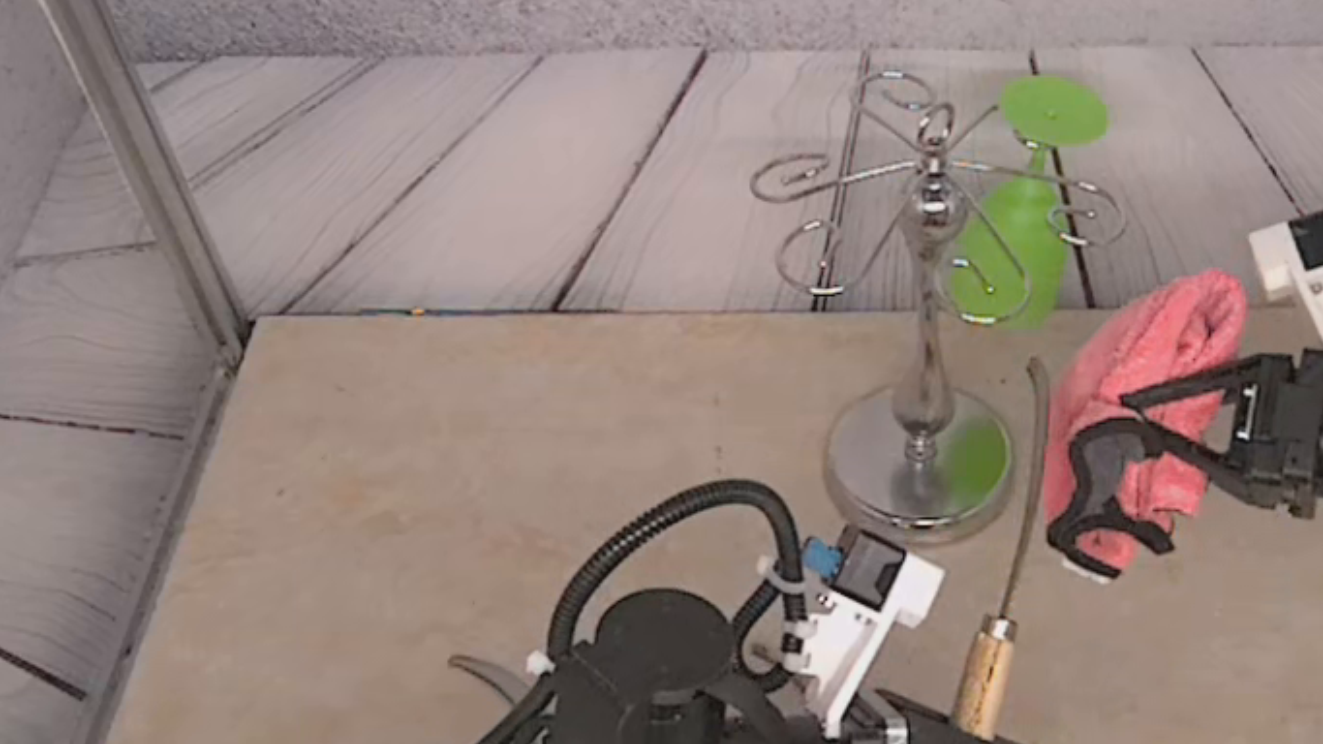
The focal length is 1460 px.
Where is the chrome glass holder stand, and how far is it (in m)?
(924, 452), 1.114 m
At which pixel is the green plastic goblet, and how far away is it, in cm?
(1021, 225), 100.7 cm
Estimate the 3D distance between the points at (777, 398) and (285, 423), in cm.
40.2
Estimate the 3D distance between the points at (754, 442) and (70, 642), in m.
0.51
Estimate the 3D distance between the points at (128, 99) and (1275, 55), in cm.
85.1
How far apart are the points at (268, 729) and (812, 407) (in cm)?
46.4
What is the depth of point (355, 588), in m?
1.07
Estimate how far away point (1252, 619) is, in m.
1.05
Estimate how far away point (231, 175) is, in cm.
116.3
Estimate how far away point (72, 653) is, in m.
1.04
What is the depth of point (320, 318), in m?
1.27
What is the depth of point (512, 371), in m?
1.22
